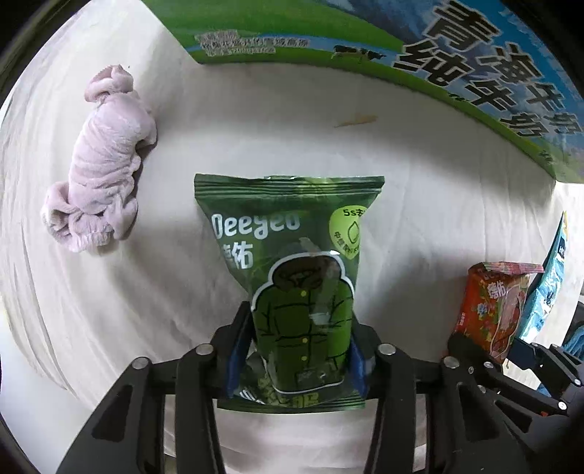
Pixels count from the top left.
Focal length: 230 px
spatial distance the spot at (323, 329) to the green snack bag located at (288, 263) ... 27 millimeters
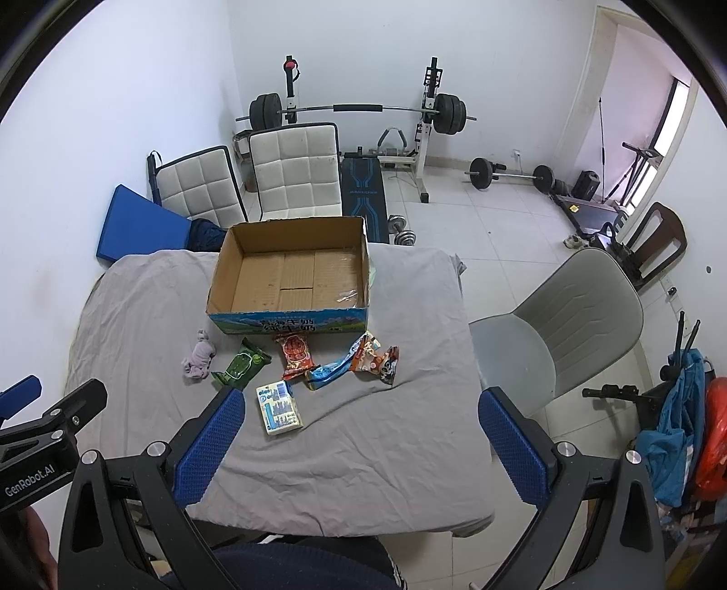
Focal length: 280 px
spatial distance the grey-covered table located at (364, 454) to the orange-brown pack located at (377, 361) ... 182 millimeters
